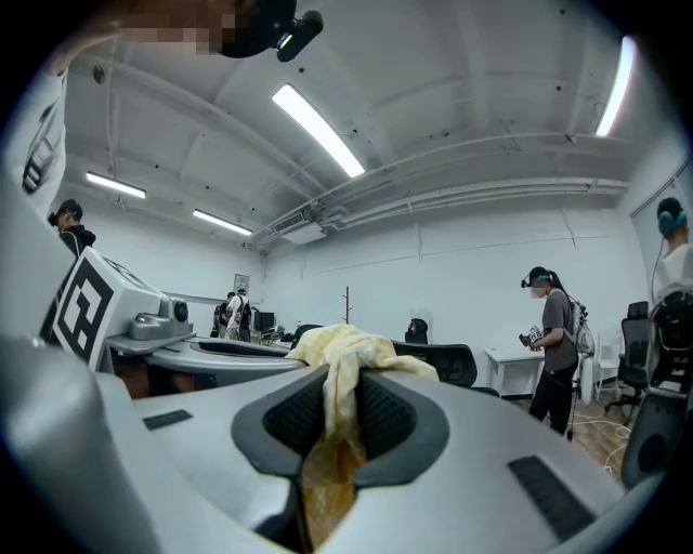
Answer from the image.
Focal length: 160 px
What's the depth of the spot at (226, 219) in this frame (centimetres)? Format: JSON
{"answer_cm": 294.6}
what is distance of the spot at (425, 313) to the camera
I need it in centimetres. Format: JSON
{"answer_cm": 207.2}
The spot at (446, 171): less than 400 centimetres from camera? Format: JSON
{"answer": true}
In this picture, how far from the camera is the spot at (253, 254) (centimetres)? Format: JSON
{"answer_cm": 451.1}
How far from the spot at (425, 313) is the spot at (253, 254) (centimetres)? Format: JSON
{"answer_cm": 472.6}
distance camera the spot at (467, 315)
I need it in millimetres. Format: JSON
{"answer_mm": 1863}
